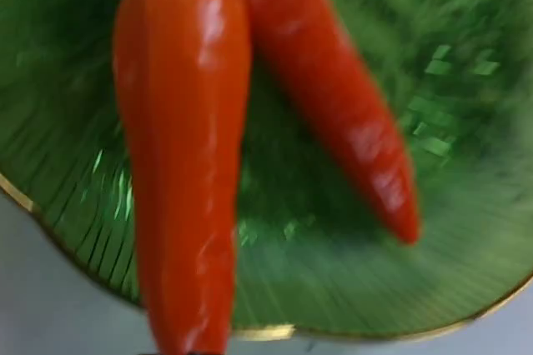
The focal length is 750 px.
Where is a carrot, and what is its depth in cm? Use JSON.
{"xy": [303, 42], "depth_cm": 25.1}
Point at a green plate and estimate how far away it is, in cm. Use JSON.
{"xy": [503, 7], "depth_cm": 29.1}
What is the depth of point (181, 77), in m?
0.20
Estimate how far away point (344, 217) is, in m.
0.28
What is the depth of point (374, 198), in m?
0.27
